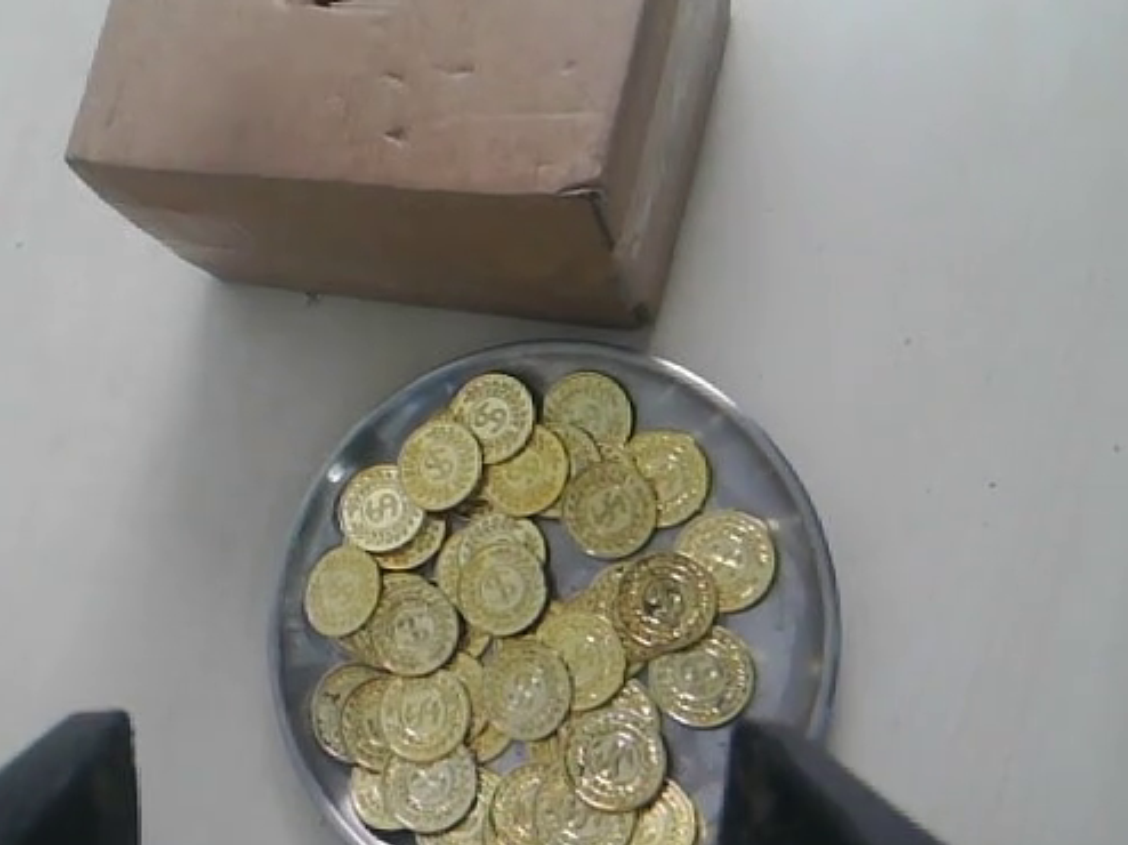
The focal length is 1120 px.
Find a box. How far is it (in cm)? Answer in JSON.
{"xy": [462, 154], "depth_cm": 33.0}
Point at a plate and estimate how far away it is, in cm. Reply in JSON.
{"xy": [791, 629], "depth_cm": 36.6}
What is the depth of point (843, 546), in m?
0.37
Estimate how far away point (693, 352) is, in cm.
40.2
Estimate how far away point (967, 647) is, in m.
0.35
